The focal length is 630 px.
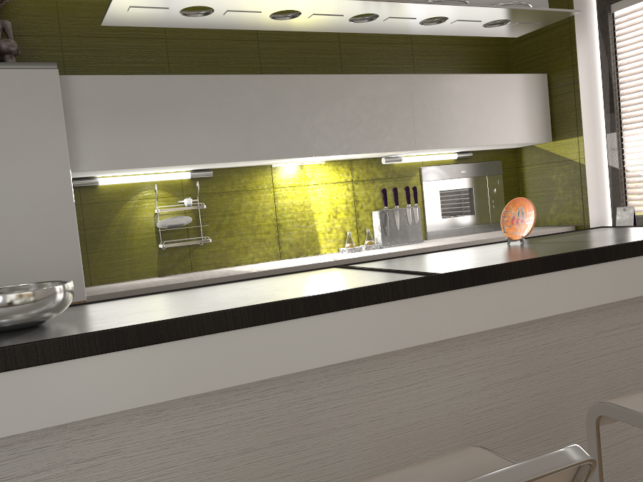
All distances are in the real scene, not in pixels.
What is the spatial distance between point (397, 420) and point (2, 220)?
69.4 inches

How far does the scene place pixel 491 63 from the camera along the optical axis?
431cm

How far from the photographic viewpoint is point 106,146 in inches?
113

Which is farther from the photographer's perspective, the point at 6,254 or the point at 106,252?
the point at 106,252

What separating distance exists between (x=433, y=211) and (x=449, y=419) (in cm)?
211

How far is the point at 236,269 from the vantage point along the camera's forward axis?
3.30 metres

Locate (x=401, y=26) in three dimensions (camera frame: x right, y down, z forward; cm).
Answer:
(29, -78, 230)

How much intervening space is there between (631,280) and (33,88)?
243cm

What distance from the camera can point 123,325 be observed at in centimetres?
153

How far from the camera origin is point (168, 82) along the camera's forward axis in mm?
2995

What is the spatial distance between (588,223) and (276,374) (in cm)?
293

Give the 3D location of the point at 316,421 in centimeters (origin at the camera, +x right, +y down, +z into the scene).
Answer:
(-2, 55, 193)

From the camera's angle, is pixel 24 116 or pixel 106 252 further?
pixel 106 252

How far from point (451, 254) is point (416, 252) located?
989mm

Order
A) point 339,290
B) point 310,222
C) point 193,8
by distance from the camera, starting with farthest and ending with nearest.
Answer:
point 310,222 → point 193,8 → point 339,290

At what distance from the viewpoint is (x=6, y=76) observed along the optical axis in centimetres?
256

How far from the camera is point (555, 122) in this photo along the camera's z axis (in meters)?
4.09

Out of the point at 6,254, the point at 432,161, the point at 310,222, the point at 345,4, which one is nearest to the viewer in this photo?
the point at 345,4

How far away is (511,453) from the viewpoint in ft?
7.48

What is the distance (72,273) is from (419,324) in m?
1.59

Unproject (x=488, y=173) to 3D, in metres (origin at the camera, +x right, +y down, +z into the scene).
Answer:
(1.12, -0.45, 4.28)

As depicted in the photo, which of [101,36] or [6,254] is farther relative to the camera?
[101,36]

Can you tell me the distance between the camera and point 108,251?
319cm
